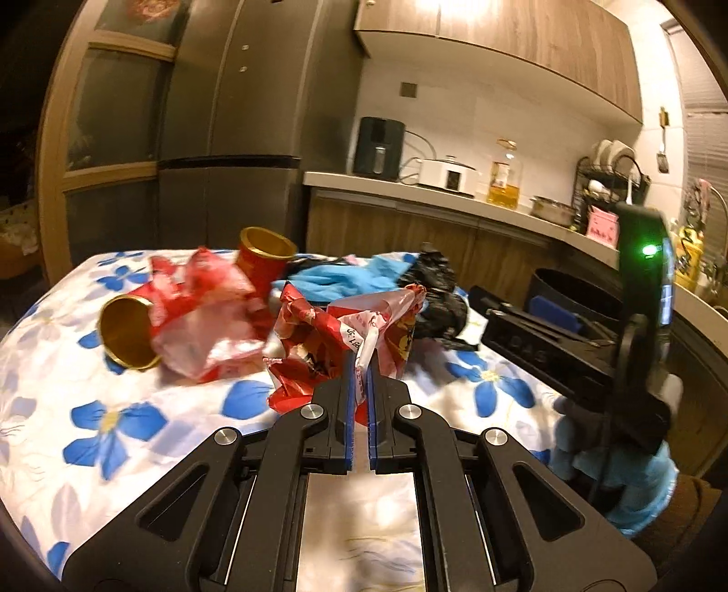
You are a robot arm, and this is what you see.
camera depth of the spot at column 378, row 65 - 117.6 centimetres
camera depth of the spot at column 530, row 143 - 116.6 centimetres
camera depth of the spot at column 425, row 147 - 129.8 centimetres
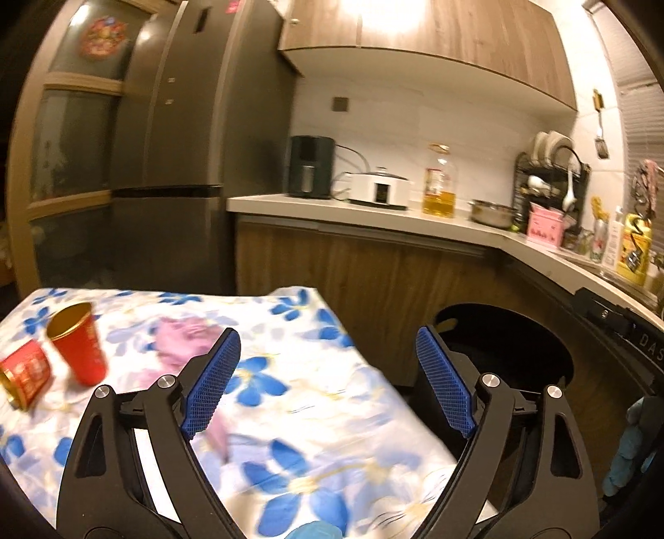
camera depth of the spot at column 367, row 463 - 17.4 centimetres
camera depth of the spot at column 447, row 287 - 81.7 centimetres
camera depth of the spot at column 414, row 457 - 18.0 centimetres
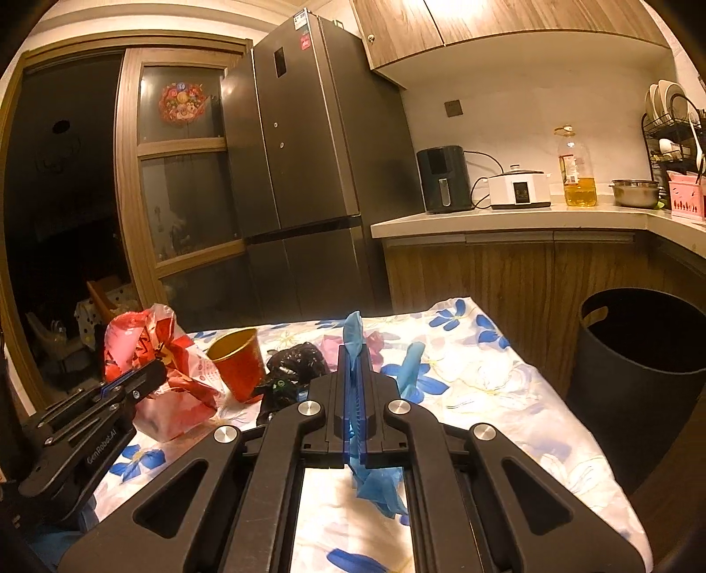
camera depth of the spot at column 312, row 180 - 94.1 centimetres
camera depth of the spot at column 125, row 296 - 170.2 centimetres
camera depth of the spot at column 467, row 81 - 101.5 centimetres
